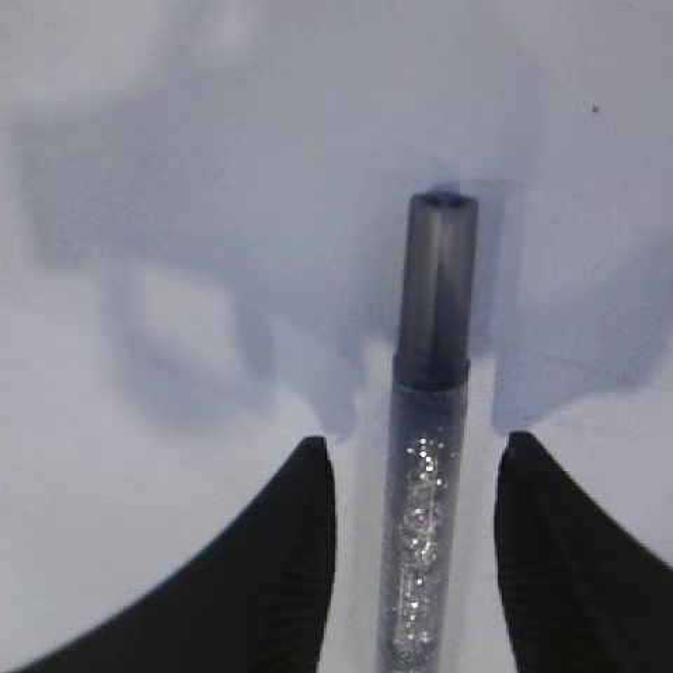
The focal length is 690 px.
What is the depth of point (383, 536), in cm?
14.6
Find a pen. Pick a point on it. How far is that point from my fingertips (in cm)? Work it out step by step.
Where the fingertips would meet: pixel (411, 453), depth ≈ 12.1 cm
Pen: pixel (429, 478), depth ≈ 13.0 cm
Ahead = object depth - fingertip depth = 13.0 - 12.1 = 0.9 cm
Right of the fingertips ≈ 0.3 cm
Down from the fingertips ≈ 0.6 cm
Distance = √(ahead² + right² + down²) = √(0.9² + 0.3² + 0.6²) = 1.1 cm
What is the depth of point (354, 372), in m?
0.134
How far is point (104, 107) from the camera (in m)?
0.117
